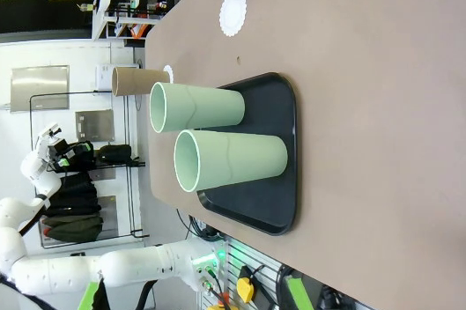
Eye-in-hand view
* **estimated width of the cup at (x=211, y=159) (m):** 0.070
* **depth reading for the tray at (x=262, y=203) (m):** 0.554
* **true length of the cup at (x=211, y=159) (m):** 0.173
